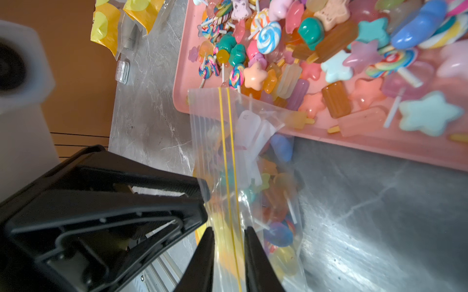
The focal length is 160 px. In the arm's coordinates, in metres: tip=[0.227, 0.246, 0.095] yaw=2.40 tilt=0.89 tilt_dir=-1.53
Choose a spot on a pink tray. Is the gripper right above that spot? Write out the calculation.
Pink tray: at (410, 145)
Spot straight below the gripper: (234, 233)
Offset right in the picture: about 0.084 m
Offset up in the picture: about 0.050 m
Picture right, in the arm's axes = (cos(yaw), sin(yaw)) = (cos(2.40), sin(2.40)) = (-0.737, 0.675)
Picture up, in the arm's axes = (-sin(yaw), cos(yaw)) = (-0.675, -0.737)
Move = offset right * picture right + offset up * picture up = 0.084 * (-0.737, 0.675) + 0.050 * (-0.675, -0.737) = (-0.096, 0.020) m
Goal = tip + move = (0.227, 0.246) + (-0.096, 0.020) = (0.131, 0.266) m
Length of the move = sqrt((-0.096)^2 + 0.020^2) = 0.098 m
Lined up (within 0.02 m)? 0.098 >= 0.02, so no
